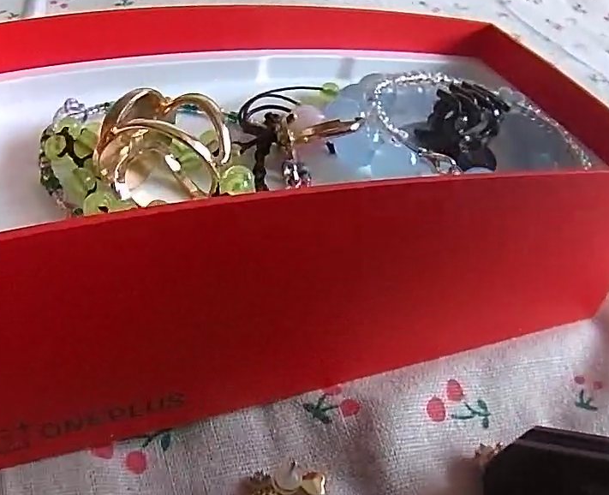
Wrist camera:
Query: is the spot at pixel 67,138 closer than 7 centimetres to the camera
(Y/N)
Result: N
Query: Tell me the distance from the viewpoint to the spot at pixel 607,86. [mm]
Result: The depth is 326 millimetres.
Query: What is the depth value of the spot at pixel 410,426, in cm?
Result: 14.0 centimetres.
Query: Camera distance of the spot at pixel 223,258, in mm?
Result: 105 millimetres or so.
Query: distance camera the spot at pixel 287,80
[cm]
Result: About 18.1 centimetres from the camera.
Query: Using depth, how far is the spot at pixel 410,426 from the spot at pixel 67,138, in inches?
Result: About 4.0 inches.
